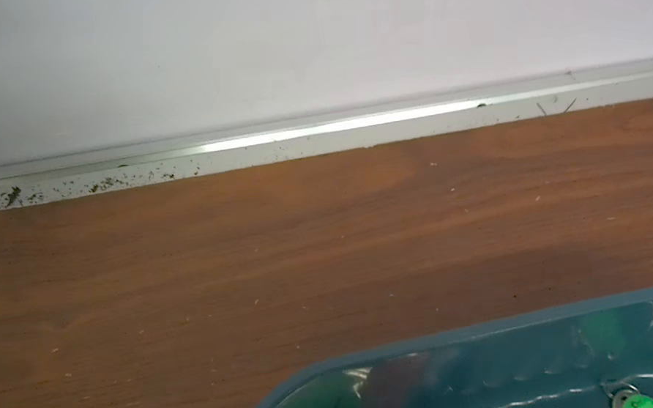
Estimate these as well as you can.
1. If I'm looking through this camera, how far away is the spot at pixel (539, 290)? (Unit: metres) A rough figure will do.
0.27 m
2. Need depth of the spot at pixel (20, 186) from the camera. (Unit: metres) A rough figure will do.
0.36 m
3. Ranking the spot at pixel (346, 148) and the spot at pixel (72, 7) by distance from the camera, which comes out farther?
the spot at pixel (346, 148)
